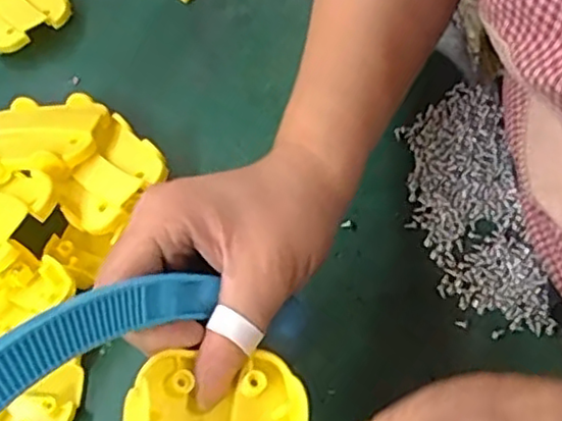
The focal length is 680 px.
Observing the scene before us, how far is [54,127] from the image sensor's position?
1.383ft

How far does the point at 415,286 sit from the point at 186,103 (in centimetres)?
19.2

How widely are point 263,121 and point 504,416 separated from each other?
0.274 meters

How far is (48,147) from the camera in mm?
408

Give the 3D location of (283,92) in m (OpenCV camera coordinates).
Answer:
(0.002, -0.079, 0.454)

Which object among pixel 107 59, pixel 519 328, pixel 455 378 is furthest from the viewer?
pixel 107 59

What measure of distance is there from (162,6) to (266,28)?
0.085 m

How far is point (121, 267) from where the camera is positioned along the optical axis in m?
0.248

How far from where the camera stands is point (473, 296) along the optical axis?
1.179ft

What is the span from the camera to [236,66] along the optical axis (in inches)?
18.29

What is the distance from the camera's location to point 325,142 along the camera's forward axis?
0.958ft

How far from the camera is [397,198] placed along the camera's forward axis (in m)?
0.397

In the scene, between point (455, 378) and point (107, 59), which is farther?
point (107, 59)

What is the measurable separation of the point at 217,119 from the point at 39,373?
0.256 meters

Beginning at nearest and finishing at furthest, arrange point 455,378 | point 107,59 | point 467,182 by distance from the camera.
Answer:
point 455,378
point 467,182
point 107,59

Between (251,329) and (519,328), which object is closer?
(251,329)

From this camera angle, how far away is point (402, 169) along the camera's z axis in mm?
406

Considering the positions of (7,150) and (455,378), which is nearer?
(455,378)

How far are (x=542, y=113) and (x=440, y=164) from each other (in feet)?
0.278

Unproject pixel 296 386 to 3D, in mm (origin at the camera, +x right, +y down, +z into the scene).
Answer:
(6, 66, 255)

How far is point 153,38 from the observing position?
493 millimetres

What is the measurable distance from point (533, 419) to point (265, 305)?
101 mm

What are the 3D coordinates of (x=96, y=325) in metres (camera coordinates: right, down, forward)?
(-0.059, 0.037, 0.225)
